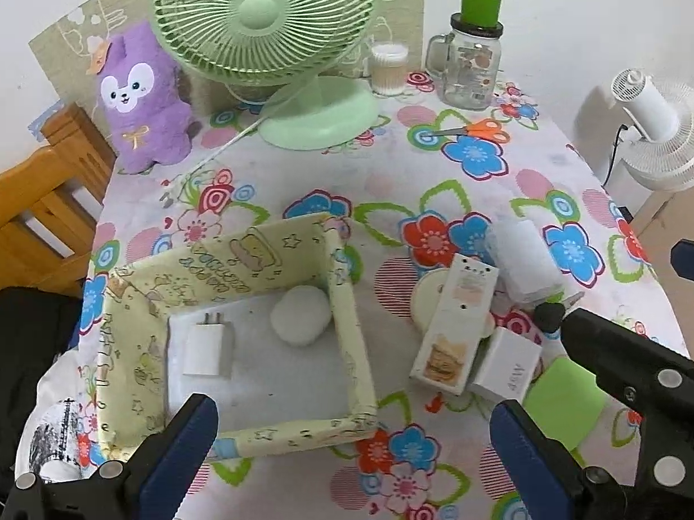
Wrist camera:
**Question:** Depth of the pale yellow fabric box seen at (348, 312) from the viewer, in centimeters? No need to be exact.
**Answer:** 22 centimeters.

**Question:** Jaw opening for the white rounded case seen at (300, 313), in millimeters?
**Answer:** 56 millimeters.

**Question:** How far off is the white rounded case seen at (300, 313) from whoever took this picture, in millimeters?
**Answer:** 293 millimeters.

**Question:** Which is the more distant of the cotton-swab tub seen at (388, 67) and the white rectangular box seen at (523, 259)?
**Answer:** The cotton-swab tub.

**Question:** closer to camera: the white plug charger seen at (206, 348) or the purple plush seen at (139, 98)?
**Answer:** The white plug charger.

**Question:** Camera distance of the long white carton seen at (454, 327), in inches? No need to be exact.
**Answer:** 11 inches.

